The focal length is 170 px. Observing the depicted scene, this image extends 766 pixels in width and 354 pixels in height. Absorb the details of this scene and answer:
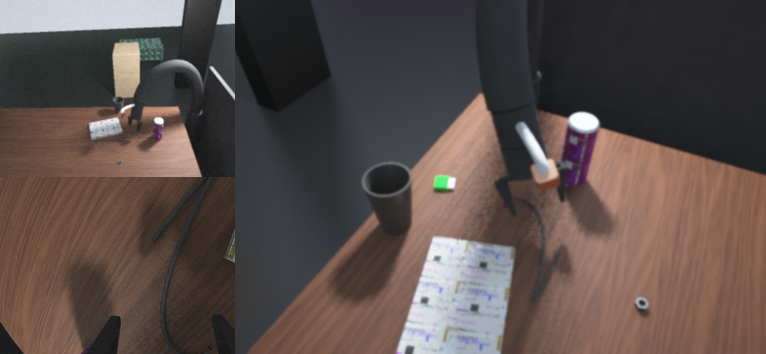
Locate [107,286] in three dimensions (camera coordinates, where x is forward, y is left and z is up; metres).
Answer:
(0.194, 0.012, -0.023)

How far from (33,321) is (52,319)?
58 mm

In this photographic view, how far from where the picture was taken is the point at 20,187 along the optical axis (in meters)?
0.25

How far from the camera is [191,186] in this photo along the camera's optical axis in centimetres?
14.3

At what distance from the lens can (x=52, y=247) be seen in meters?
0.23

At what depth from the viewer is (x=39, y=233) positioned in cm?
23.4

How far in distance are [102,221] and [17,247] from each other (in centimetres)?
17.7

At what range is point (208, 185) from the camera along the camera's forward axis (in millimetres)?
131

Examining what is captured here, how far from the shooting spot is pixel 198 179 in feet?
0.46

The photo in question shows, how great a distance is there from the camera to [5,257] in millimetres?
286

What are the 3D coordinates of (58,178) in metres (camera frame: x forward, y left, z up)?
(0.210, 0.085, 0.119)

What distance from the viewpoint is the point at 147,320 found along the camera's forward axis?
17.8cm

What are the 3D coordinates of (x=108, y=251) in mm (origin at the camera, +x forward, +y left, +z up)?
(188, 10, 15)

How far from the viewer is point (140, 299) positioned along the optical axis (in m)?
0.18
